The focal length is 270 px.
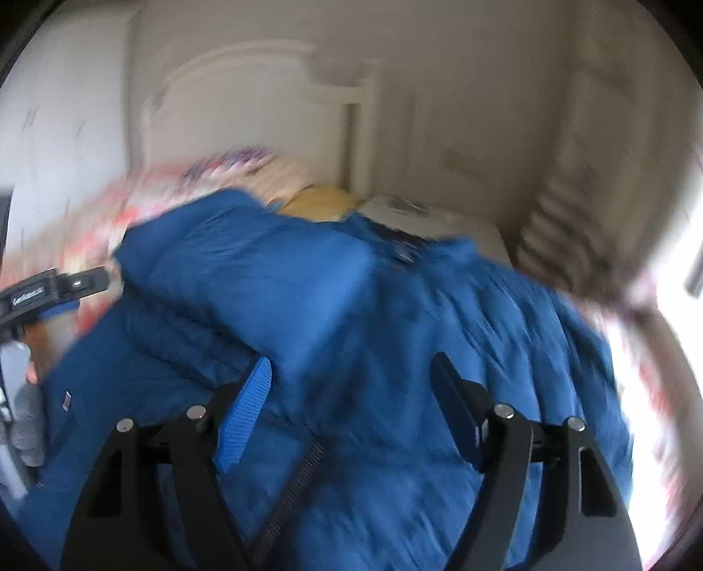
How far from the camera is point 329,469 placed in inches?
4.86

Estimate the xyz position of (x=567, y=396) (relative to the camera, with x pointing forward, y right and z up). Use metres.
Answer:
(0.150, 0.171, -0.085)

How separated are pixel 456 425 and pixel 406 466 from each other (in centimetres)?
7.3

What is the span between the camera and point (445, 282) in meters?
0.253

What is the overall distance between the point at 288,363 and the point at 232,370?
41 millimetres

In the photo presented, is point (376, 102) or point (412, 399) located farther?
point (376, 102)

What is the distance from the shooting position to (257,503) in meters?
0.102

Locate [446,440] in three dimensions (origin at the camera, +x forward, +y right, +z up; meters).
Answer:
(0.138, 0.057, -0.091)

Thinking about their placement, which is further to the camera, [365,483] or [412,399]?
[412,399]

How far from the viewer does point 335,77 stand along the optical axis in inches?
32.44

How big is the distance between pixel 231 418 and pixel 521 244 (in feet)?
2.865

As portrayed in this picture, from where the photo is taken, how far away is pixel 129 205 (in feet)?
1.105

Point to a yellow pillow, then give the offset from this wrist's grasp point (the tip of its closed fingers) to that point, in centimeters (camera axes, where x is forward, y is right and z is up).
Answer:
(320, 204), offset (77.7, -10.5, 33.1)

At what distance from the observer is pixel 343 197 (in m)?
0.979

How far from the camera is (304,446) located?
0.136 m

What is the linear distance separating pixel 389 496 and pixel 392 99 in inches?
42.95

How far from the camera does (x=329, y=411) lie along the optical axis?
0.154m

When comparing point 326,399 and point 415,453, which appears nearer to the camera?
point 415,453

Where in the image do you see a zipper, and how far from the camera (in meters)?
[295,492], 0.111 meters

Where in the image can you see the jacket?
[351,316]
